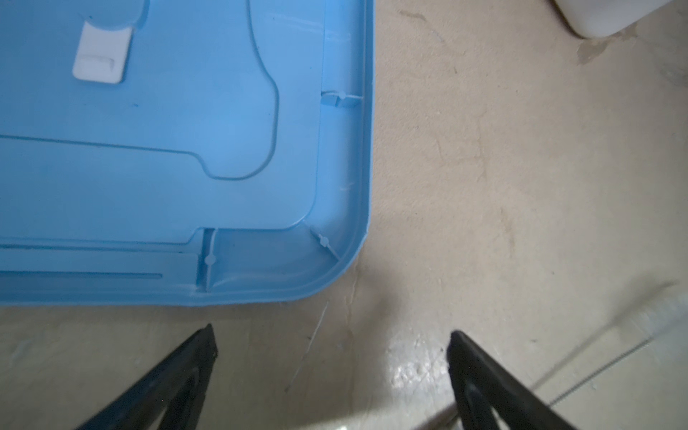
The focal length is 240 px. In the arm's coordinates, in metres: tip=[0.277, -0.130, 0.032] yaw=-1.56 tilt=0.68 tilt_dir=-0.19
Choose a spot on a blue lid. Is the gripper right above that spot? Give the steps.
Blue lid: pixel (149, 167)
Where the gripper would land: (321, 332)
Error right in the picture ≈ -0.077 m
Error up in the picture ≈ 0.069 m
Picture right, in the arm's axes = (cos(yaw), sin(yaw)) = (cos(-1.56), sin(-1.56)) = (0.011, -1.000)
Picture up, in the arm's axes = (-sin(yaw), cos(yaw)) = (1.000, 0.011)
Move = error right * picture right + error up * picture up = -0.077 * (0.011, -1.000) + 0.069 * (1.000, 0.011) = (0.068, 0.078) m
Target = tip + move = (0.277, -0.130) + (0.068, 0.078) = (0.345, -0.052) m
Distance to move = sqrt(0.068^2 + 0.078^2) = 0.103 m
Lined up (within 0.02 m)? 0.103 >= 0.02, so no
